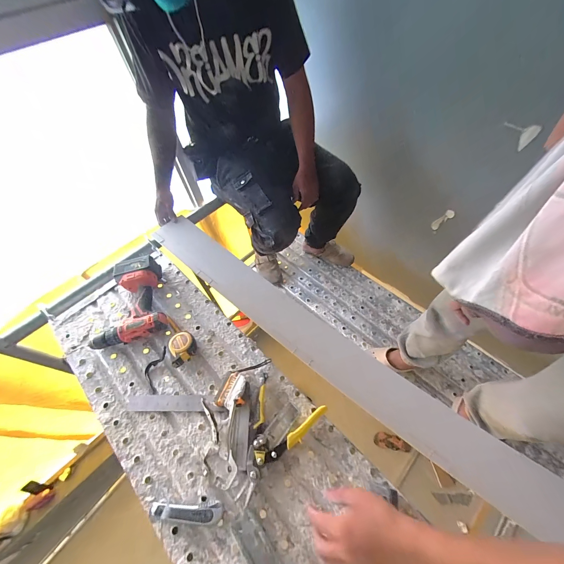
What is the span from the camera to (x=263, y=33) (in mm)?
669

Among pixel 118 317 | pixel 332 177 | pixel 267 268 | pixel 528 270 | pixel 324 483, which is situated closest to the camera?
pixel 528 270

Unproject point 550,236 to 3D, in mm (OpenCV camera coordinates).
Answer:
(178, -30, 168)

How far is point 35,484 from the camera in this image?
5.199 ft

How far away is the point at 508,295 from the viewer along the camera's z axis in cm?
20.0

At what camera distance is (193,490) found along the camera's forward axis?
0.519 metres

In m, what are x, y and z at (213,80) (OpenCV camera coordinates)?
(-0.209, -0.615, 0.772)

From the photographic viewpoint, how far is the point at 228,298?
2.741 feet

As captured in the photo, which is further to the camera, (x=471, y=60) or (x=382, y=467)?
(x=382, y=467)

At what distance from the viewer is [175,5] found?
0.582 m

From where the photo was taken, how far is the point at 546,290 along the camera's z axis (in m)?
0.175

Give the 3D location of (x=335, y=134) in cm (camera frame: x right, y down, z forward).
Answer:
(21.1, -58.2, 99.7)

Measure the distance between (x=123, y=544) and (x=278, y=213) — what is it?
2.326 meters

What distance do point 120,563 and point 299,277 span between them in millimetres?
2137

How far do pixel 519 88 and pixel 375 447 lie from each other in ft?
7.044

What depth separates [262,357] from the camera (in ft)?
2.106

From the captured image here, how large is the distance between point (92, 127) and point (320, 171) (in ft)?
3.464

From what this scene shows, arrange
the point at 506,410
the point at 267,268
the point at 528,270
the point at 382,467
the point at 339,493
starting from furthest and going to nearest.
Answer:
1. the point at 382,467
2. the point at 267,268
3. the point at 506,410
4. the point at 339,493
5. the point at 528,270

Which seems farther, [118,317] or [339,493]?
[118,317]

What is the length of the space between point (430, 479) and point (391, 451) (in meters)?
0.276

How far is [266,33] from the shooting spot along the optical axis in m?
0.673

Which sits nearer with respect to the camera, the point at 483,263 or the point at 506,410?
the point at 483,263

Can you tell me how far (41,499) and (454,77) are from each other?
3.107 meters
